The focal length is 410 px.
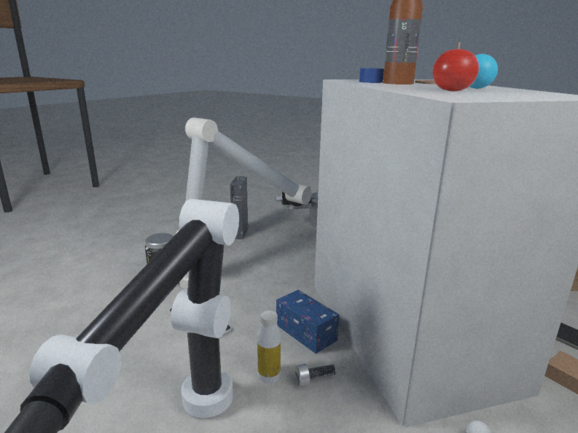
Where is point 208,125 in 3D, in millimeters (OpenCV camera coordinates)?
(-192, -215, 985)

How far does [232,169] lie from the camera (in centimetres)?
220.4

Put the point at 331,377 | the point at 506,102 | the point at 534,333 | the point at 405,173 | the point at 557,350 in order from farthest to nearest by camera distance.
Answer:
the point at 557,350
the point at 331,377
the point at 534,333
the point at 405,173
the point at 506,102

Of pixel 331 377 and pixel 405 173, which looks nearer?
pixel 405 173

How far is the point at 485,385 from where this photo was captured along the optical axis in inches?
27.90

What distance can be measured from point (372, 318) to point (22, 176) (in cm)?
195.2

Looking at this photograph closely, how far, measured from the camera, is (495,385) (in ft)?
2.35

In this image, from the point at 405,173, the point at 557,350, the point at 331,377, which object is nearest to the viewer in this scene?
the point at 405,173

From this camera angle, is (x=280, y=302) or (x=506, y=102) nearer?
(x=506, y=102)

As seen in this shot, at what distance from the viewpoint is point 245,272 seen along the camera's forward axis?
46.19 inches

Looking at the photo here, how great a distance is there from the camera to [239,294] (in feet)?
3.49

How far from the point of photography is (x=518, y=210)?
587 mm

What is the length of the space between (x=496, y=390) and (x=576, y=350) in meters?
0.30

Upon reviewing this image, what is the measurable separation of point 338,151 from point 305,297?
33.0 centimetres

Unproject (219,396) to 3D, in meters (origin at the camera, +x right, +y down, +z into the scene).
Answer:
(-0.117, 0.305, 0.703)

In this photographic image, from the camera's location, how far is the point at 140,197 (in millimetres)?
1764

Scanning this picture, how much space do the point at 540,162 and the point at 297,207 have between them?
0.90 m

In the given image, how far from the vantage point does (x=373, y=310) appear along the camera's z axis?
76.5 cm

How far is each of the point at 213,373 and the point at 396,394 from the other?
312 mm

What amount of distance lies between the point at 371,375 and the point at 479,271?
0.32 metres

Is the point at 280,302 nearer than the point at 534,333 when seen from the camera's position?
No

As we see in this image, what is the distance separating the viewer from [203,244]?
624mm

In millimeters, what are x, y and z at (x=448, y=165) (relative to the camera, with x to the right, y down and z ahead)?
(203, -65, 529)
